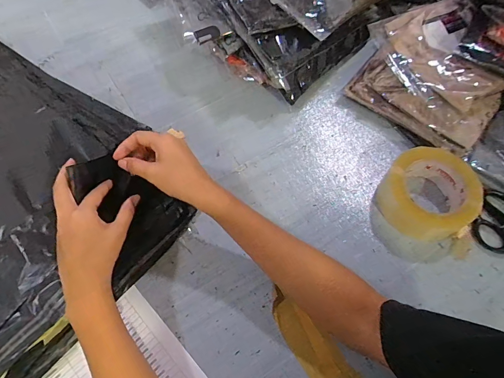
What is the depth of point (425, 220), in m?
0.429
